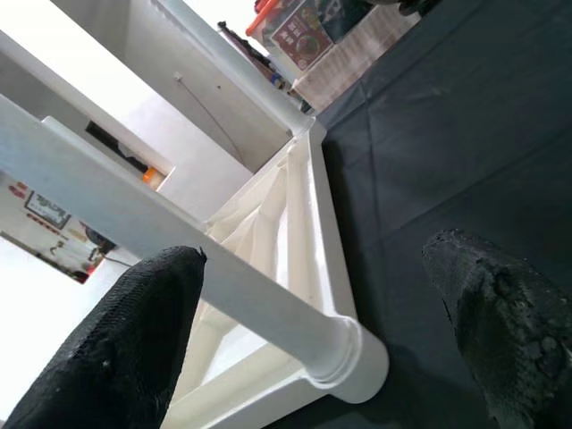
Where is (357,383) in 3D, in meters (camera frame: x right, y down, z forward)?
(0.045, 0.109, 0.228)

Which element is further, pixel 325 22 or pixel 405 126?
pixel 325 22

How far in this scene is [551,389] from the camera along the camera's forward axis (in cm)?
6.0

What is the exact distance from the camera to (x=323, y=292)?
29.6cm

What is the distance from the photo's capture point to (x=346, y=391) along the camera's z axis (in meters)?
0.230

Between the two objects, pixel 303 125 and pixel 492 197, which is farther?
pixel 303 125

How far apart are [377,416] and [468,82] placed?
0.373m

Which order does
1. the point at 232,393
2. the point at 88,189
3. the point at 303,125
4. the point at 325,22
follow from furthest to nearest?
the point at 325,22, the point at 303,125, the point at 232,393, the point at 88,189

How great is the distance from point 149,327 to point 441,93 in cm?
47.2

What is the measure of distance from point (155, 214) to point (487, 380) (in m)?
0.185

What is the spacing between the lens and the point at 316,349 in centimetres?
23.5

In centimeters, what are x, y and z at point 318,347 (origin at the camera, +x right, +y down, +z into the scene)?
(2.1, 8.8, 23.5)

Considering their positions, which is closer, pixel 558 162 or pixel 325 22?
pixel 558 162

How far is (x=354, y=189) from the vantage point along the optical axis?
17.96 inches

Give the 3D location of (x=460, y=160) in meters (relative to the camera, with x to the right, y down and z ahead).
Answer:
(0.162, -0.047, 0.336)

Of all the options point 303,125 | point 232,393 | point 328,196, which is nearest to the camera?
point 232,393

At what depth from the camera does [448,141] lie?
1.220 feet

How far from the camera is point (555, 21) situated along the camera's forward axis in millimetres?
371

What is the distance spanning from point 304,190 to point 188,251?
379 millimetres

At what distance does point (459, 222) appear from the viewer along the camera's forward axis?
28.6 centimetres

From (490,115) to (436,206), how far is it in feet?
0.368

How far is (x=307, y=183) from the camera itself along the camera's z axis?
478mm
